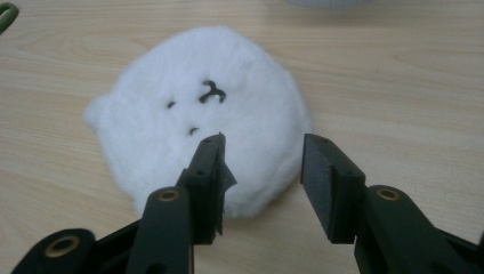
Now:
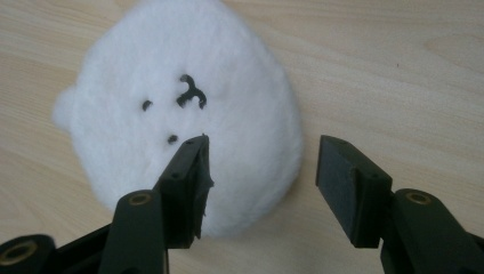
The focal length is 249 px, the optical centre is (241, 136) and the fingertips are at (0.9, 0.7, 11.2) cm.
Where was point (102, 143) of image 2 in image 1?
[127, 133]
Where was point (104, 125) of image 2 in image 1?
[132, 118]
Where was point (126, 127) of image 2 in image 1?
[151, 120]
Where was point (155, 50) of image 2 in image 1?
[184, 63]
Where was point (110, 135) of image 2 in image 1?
[136, 126]
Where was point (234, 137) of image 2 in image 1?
[249, 124]
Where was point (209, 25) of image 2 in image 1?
[229, 43]
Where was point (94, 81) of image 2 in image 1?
[127, 86]
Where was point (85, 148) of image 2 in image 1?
[110, 136]
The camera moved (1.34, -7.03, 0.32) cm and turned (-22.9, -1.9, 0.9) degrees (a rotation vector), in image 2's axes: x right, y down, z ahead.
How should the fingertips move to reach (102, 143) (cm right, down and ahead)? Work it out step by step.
Match in image 1: (127, 133)
Lens distortion: small
With the camera's turn undone = (127, 133) rotated by (22.9, 1.9, -0.9) degrees = (127, 30)
Disparity in y = 30 − 143 = -113 px
Pixels from centre = 30 − 136 = -106 px
Depth = (focal length × move down − pixels from centre × move ahead) ÷ disparity = (249 × (-7.03) − (-106) × 0.32) ÷ (-113) = (-1750.47 − (-33.92)) ÷ (-113) = -1716.55 ÷ (-113) = 15.2 cm
Right of the camera = (x − centre x) × depth ÷ focal length = (102 − 241) × 15.2 ÷ 249 = -8.5 cm
Down from the camera = (y − centre y) × depth ÷ focal length = (143 − 136) × 15.2 ÷ 249 = 0.4 cm
Offset = (right, down, depth) − fingertips = (-8.5, 0.4, 15.2) − (0.9, 0.7, 11.2) = (-9.4, -0.3, 4.0) cm
Between the fingers? no
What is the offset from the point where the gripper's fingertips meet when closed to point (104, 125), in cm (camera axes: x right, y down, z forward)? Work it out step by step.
Match in image 1: (132, 118)
Lens distortion: small
With the camera's turn undone = (132, 118) rotated by (22.9, 1.9, -0.9) degrees = (129, 12)
Disparity in y = 12 − 125 = -113 px
Pixels from centre = 12 − 136 = -124 px
Depth = (focal length × move down − pixels from centre × move ahead) ÷ disparity = (249 × (-7.03) − (-124) × 0.32) ÷ (-113) = (-1750.47 − (-39.68)) ÷ (-113) = -1710.79 ÷ (-113) = 15.1 cm
Right of the camera = (x − centre x) × depth ÷ focal length = (104 − 241) × 15.1 ÷ 249 = -8.3 cm
Down from the camera = (y − centre y) × depth ÷ focal length = (125 − 136) × 15.1 ÷ 249 = -0.7 cm
Offset = (right, down, depth) − fingertips = (-8.3, -0.7, 15.1) − (0.9, 0.7, 11.2) = (-9.2, -1.4, 3.9) cm
Between the fingers? no
